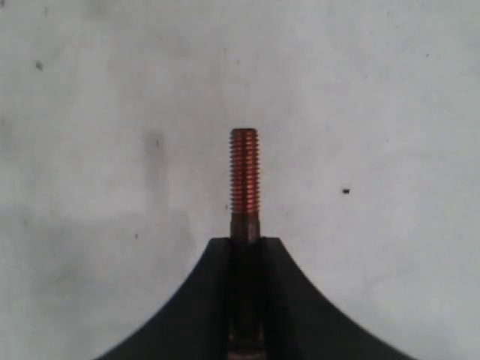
Input: The bolt, length end to end? [millimeters]
Output: 34 millimeters
Input: Estimate how far from the lens the bolt is. [millimeters]
Output: 114 millimeters
